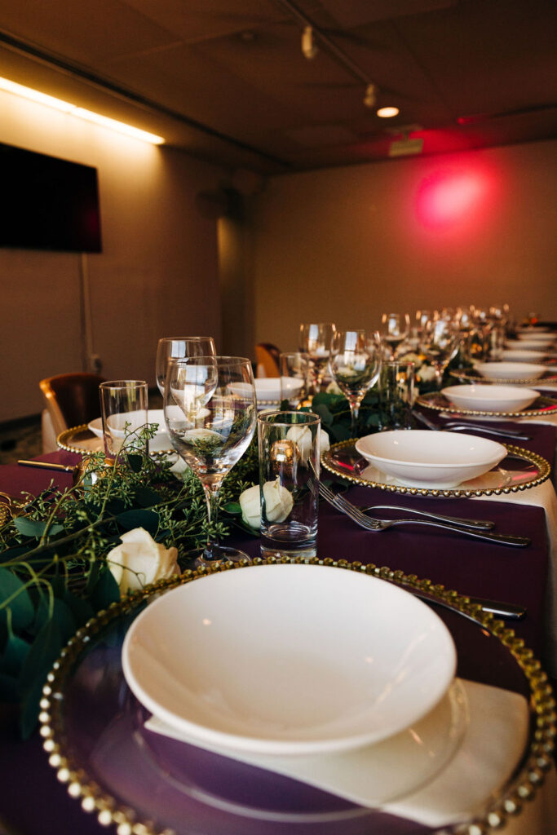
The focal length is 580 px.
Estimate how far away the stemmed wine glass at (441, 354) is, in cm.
192.1
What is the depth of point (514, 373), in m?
2.172
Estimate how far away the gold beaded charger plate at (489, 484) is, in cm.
91.1
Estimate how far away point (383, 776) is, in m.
0.331
